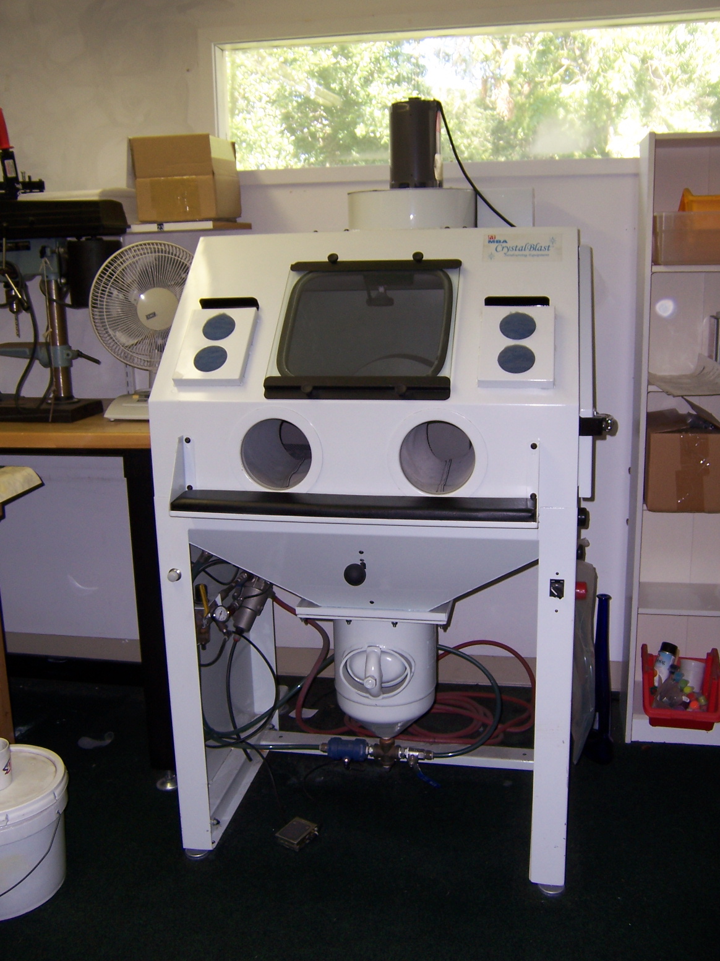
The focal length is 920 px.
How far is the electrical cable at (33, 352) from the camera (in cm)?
242.0
